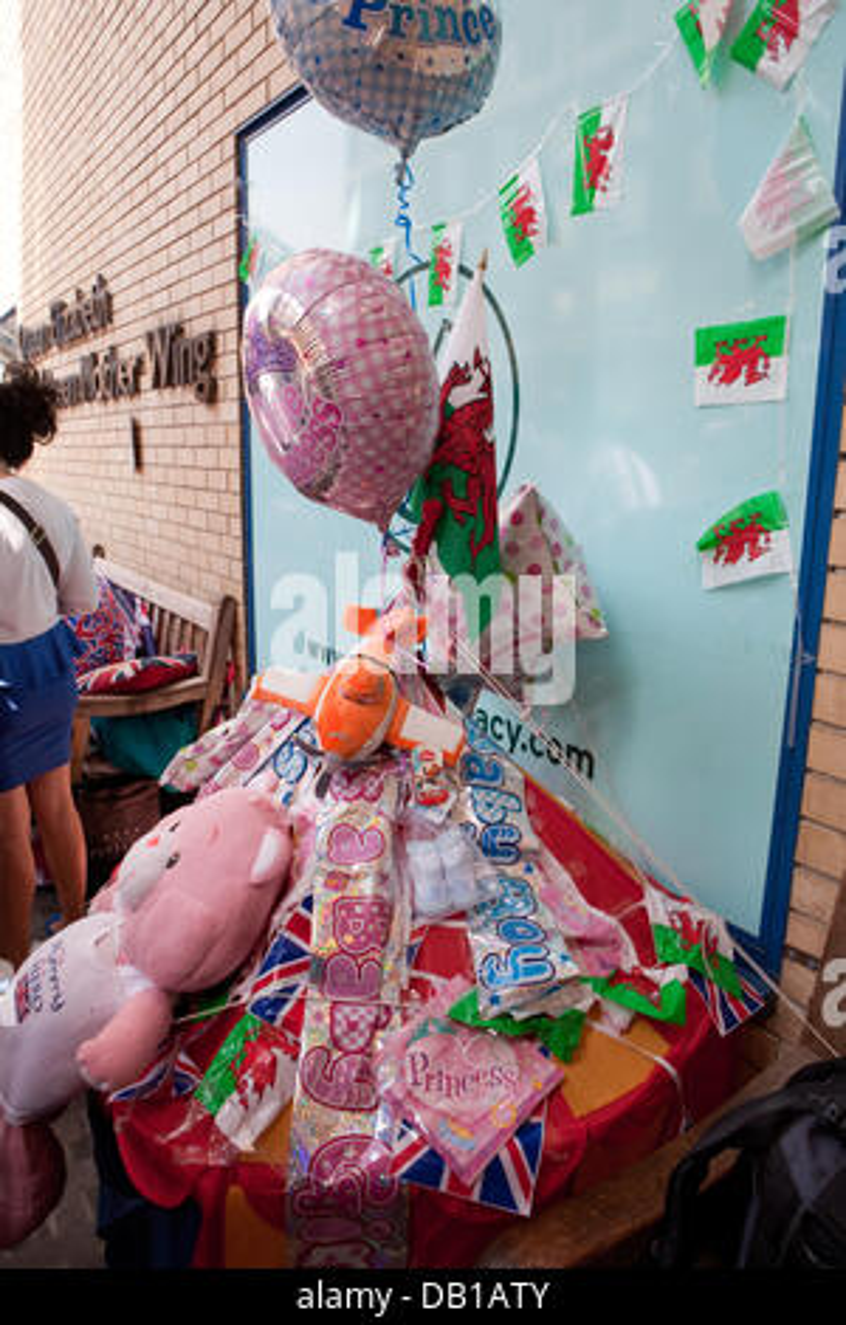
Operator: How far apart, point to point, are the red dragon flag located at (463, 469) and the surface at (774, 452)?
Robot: 0.49 metres
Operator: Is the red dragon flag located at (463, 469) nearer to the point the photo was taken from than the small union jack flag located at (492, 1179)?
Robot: No
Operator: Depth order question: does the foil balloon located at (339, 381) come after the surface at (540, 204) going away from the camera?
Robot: No
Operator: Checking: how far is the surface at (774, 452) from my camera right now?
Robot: 1.53 metres
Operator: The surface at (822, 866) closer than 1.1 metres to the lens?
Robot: No
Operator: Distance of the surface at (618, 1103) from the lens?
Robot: 1.37 metres
